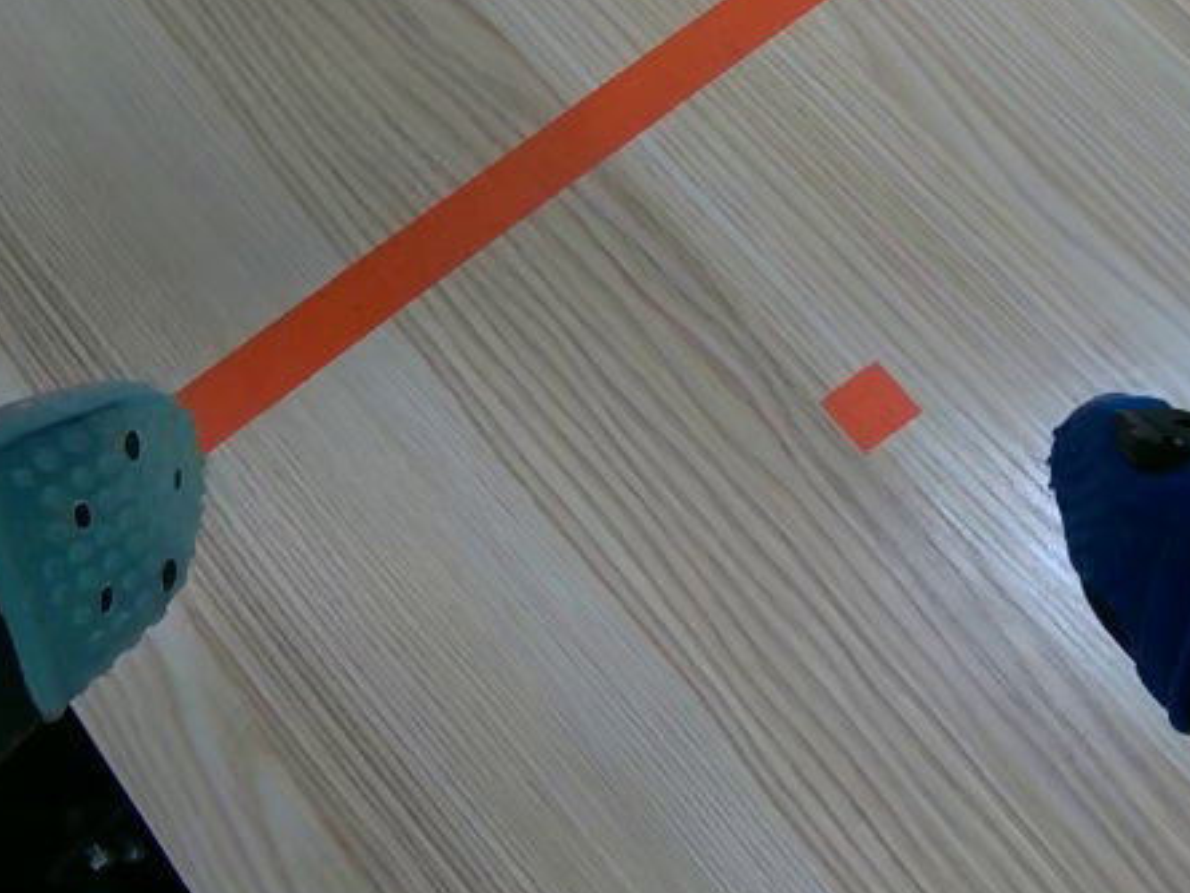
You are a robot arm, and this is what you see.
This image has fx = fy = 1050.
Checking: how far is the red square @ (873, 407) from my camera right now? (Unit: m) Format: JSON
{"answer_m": 0.285}
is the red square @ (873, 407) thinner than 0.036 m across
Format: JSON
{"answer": true}
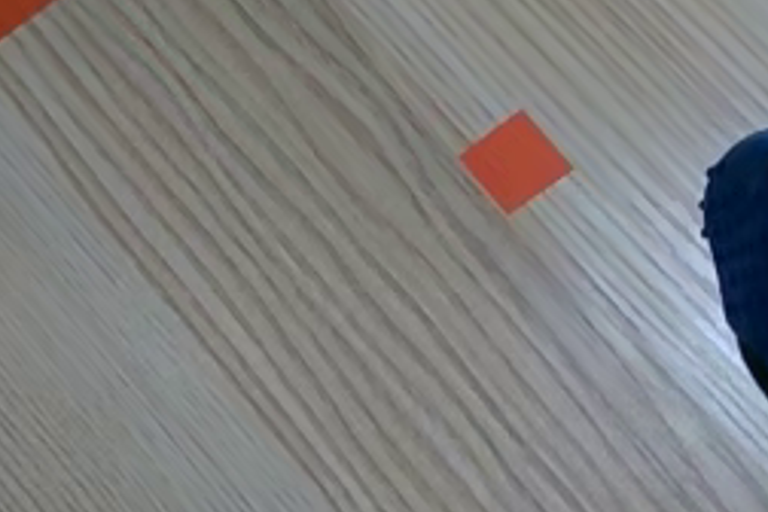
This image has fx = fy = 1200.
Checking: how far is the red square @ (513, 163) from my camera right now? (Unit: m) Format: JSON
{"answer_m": 0.288}
